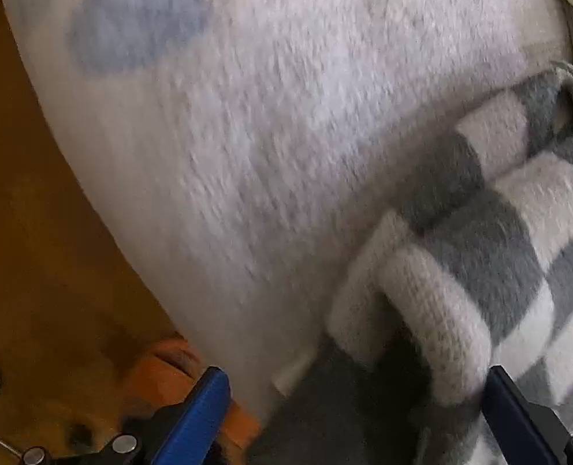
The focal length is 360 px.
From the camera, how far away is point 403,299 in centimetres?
12.2

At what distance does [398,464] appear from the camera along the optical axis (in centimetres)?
13.9

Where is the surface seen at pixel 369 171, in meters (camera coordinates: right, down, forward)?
(0.041, -0.032, 0.175)

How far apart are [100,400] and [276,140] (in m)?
0.87

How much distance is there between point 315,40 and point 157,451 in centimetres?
17.8

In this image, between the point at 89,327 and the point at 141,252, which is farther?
the point at 89,327

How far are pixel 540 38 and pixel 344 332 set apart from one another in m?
0.31

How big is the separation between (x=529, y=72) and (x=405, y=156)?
0.541 feet

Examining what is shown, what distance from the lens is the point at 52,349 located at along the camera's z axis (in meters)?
0.69

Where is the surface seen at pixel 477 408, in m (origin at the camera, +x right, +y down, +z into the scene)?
(0.071, 0.066, 0.106)

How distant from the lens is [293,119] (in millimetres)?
158

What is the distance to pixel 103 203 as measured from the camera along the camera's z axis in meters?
0.15

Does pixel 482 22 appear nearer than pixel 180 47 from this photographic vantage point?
No

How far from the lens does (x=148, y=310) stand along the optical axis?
775mm

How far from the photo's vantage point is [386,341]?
0.14 meters

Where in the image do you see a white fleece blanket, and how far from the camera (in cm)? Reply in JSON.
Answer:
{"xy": [297, 96], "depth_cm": 15.8}

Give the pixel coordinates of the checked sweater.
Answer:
(516,263)

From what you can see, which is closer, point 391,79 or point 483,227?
point 483,227

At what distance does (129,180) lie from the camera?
144mm
